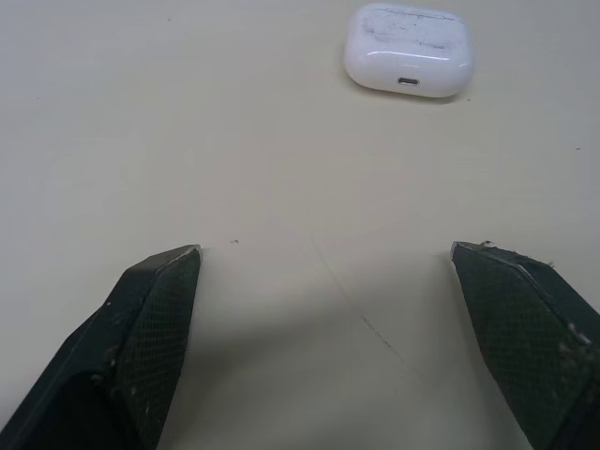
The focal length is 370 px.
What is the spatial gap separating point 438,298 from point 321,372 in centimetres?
3.8

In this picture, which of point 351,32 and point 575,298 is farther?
point 351,32

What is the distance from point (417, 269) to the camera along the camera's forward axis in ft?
0.34

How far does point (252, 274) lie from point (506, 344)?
0.06 meters

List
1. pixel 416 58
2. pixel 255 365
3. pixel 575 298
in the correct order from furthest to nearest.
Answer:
1. pixel 416 58
2. pixel 255 365
3. pixel 575 298

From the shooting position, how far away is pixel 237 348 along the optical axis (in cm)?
9.3

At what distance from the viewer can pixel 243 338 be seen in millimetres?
94

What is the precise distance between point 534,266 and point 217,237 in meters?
0.08

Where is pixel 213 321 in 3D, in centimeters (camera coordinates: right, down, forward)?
(-2.3, 2.5, 9.6)

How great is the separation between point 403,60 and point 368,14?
1.00 inches

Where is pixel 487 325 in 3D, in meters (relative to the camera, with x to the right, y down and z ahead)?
(0.041, 0.022, 0.081)

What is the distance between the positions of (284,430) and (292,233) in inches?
2.02

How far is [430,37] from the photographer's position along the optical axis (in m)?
0.13

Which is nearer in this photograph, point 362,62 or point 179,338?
point 179,338

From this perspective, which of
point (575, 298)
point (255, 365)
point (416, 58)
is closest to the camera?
point (575, 298)

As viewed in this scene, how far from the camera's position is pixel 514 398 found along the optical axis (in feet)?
0.23

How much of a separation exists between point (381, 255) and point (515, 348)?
0.141 ft

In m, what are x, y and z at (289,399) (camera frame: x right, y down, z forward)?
(-0.003, 0.041, 0.088)

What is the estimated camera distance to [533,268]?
0.238ft

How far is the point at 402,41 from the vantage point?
0.423ft

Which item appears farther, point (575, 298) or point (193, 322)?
point (193, 322)

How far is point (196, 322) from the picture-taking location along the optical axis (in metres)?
0.10

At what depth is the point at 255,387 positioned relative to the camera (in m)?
0.09
